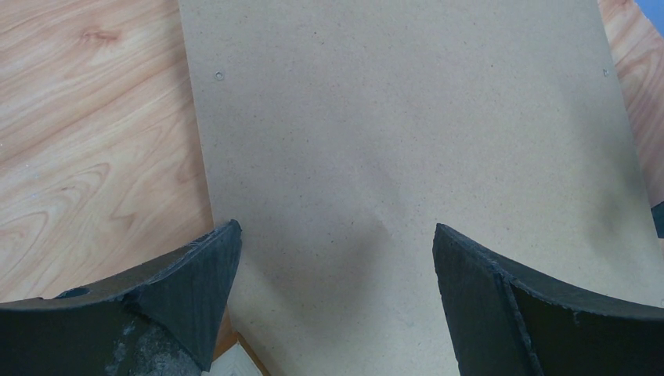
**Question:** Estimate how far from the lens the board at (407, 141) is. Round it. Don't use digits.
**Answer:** Nineteen centimetres.

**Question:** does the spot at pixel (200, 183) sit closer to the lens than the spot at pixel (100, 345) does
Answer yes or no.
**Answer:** No.

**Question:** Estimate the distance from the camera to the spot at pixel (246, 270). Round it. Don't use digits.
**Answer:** Sixteen centimetres.

